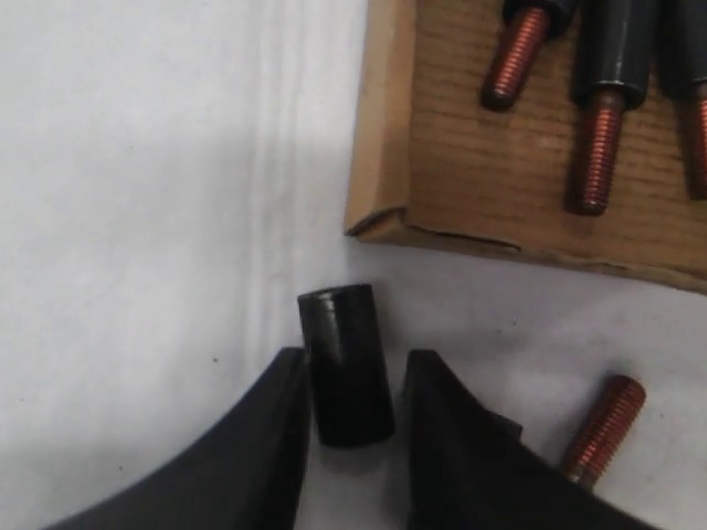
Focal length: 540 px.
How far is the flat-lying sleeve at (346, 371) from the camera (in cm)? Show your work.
Real span ≈ 3.4 cm
Edges: (332, 287), (360, 446)
Span in pixels = √((360 − 332)² + (446 − 287)²) = 161 px
Distance = focal length × real span / span in pixels = 540 × 3.4 / 161 = 11.4 cm
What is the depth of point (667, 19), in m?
0.148
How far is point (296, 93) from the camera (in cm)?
13.6
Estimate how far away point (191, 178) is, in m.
0.129
